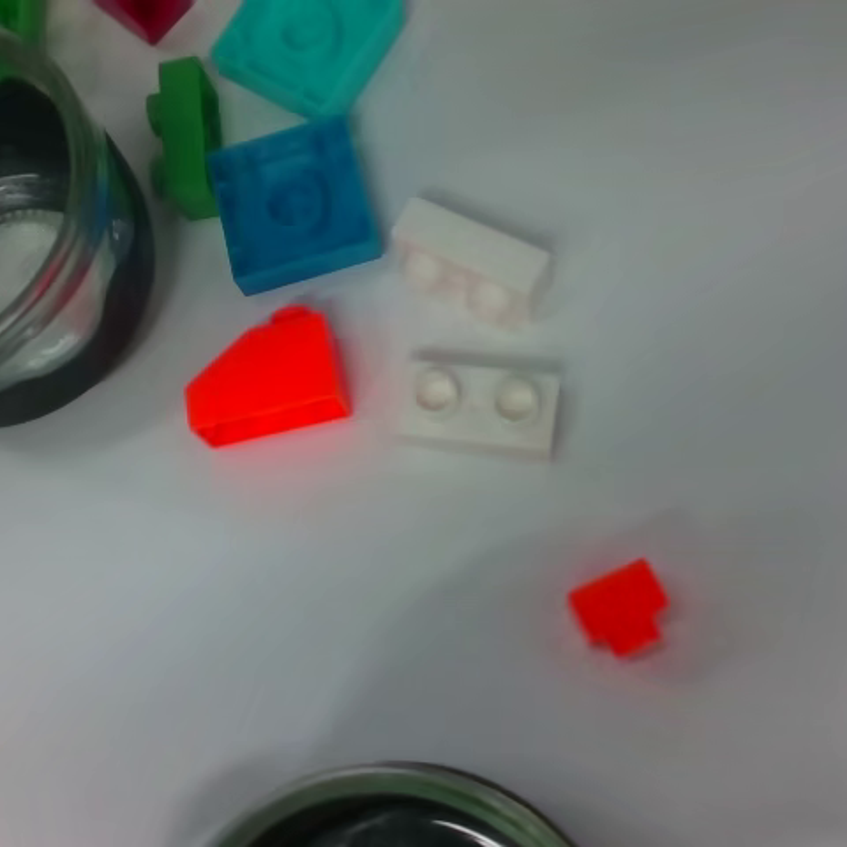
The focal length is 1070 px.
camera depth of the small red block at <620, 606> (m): 0.20
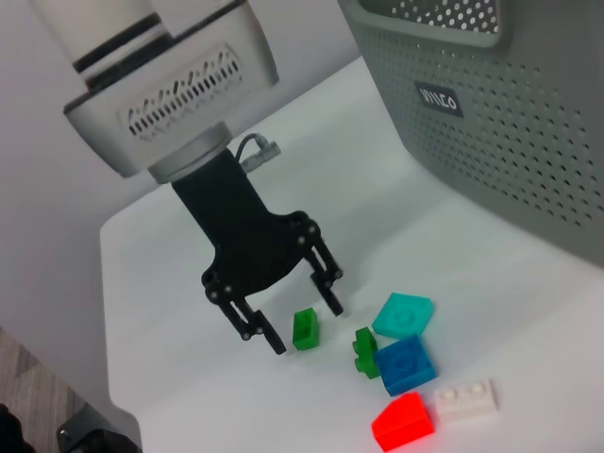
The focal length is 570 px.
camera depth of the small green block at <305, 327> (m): 0.43
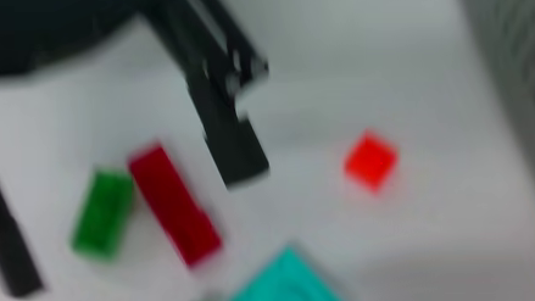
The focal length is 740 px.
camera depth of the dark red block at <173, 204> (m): 0.29
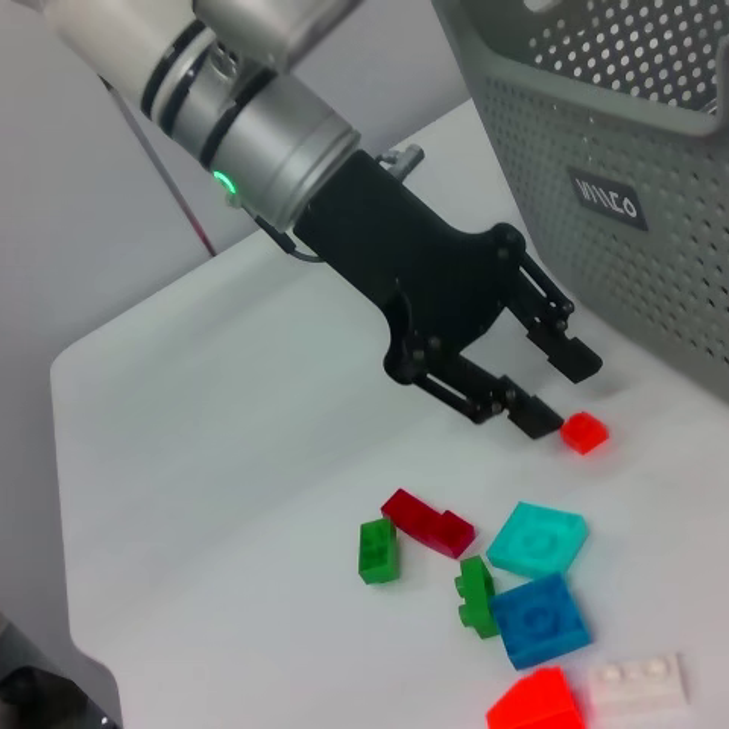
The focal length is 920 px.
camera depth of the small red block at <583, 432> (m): 0.44
